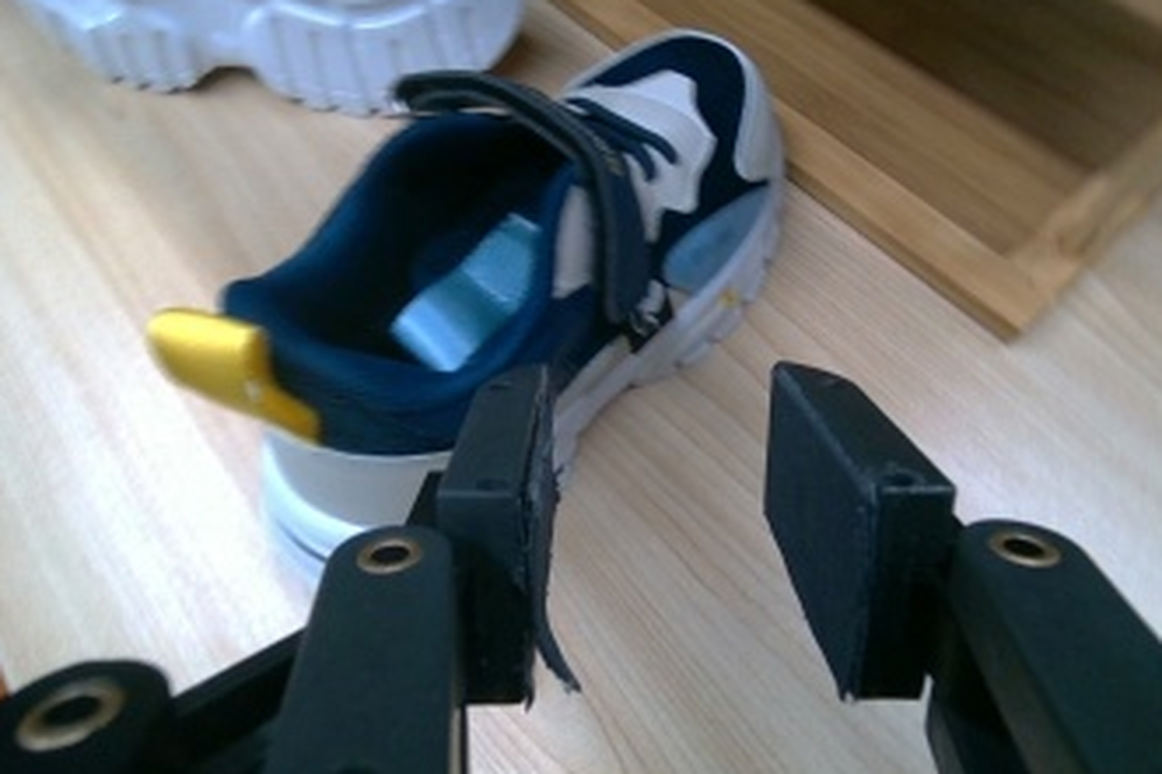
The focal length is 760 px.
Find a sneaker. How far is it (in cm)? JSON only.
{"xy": [337, 19], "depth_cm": 28.8}
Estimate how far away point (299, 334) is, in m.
0.15
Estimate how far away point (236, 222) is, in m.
0.30
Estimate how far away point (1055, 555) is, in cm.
6.8
